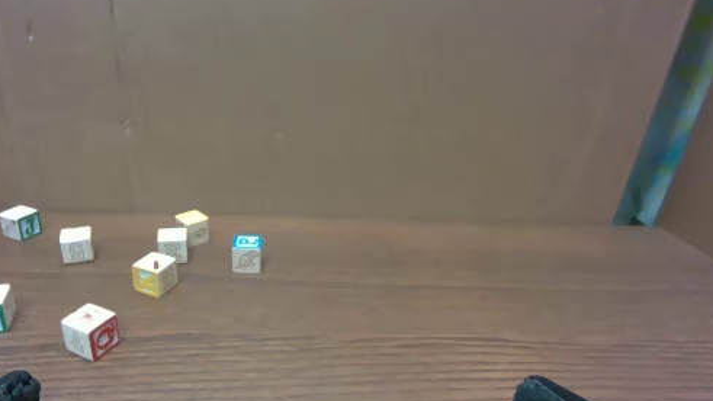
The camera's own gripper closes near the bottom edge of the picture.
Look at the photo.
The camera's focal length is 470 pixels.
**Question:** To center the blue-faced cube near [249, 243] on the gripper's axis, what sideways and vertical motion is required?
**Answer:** 43 mm left / 151 mm down

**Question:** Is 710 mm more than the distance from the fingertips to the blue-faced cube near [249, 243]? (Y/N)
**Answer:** Y

